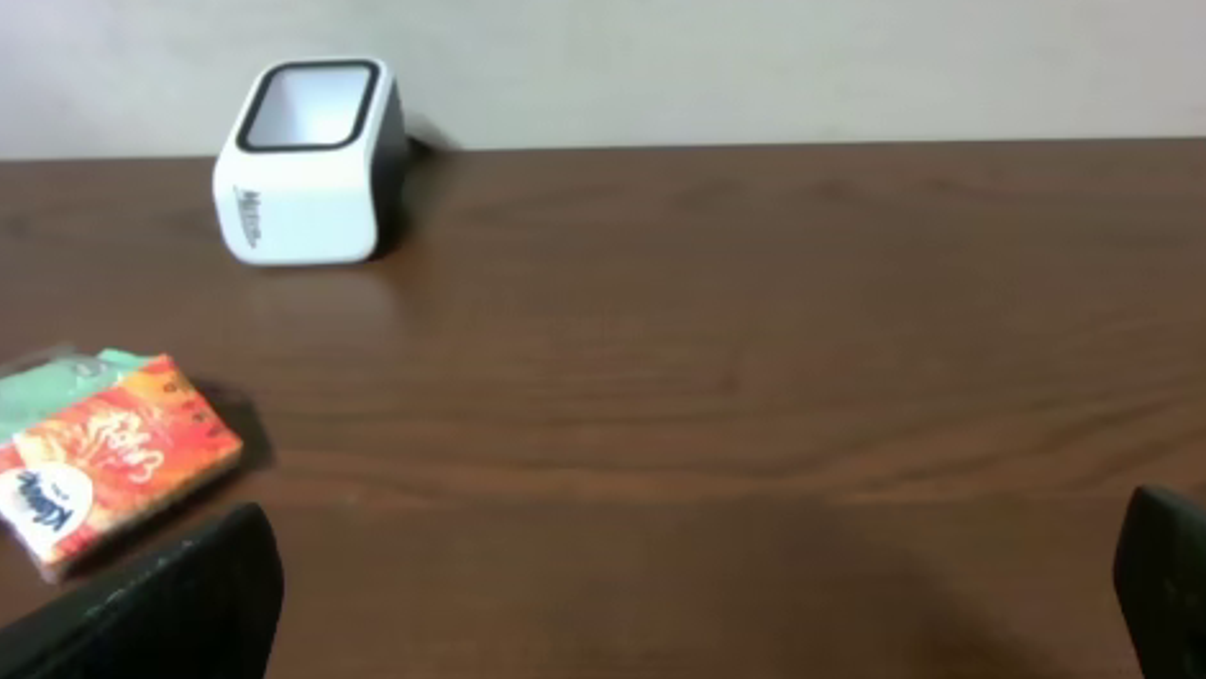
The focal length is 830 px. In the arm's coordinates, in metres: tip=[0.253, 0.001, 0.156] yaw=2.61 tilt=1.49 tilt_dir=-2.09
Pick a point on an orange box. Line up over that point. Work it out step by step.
Orange box: pixel (113, 457)
Going straight down, the gripper lands: below the picture
Offset right in the picture: about -0.215 m
Offset up in the picture: about 0.160 m
Picture right, in the arm's axes = (cos(yaw), sin(yaw)) = (cos(2.61), sin(2.61)) = (-0.862, 0.507)
Picture up, in the arm's axes = (-sin(yaw), cos(yaw)) = (-0.507, -0.862)
Move = offset right * picture right + offset up * picture up = -0.215 * (-0.862, 0.507) + 0.160 * (-0.507, -0.862) = (0.104, -0.247) m
New position = tip + move = (0.253, 0.001) + (0.104, -0.247) = (0.357, -0.246) m
Length of the move = sqrt(0.104^2 + (-0.247)^2) = 0.268 m
Lined up before moving (within 0.02 m)? 0.268 >= 0.02, so no
